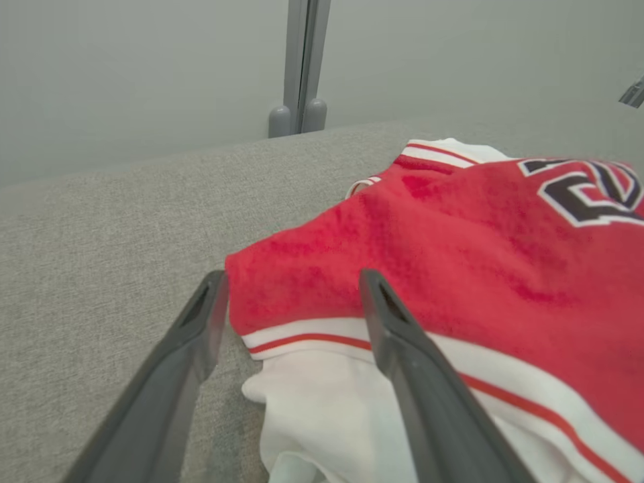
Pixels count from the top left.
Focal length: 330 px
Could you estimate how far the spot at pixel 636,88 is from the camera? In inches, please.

roughly 36.4 in

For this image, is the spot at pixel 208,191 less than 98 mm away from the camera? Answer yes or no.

no

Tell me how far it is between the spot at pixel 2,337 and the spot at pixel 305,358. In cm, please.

roughly 15.0 cm

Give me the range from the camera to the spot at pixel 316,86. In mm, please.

roughly 561 mm

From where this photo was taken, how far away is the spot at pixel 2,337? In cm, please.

roughly 14.9 cm

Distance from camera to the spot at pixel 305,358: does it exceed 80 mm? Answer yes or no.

yes

